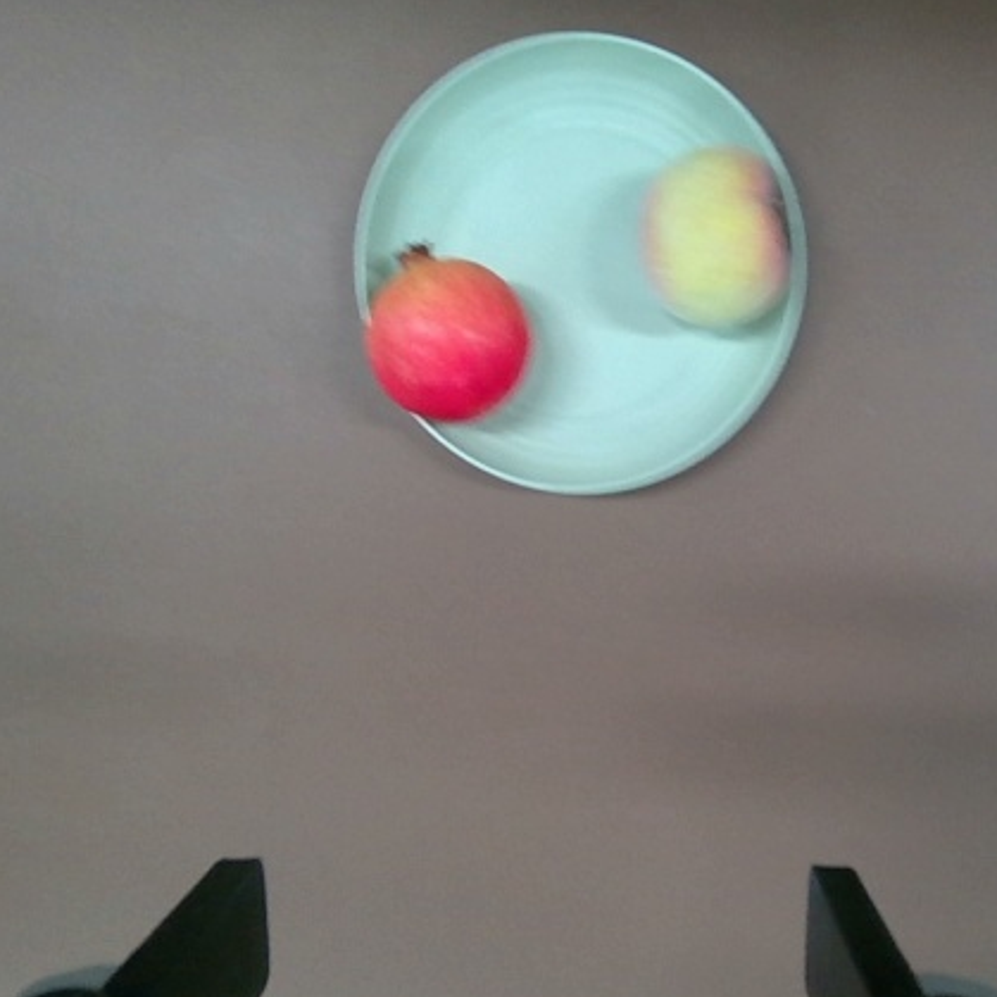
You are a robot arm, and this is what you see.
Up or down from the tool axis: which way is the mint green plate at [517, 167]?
Up.
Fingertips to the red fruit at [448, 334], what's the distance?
Approximately 311 millimeters.
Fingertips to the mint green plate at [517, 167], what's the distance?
Approximately 411 millimeters.
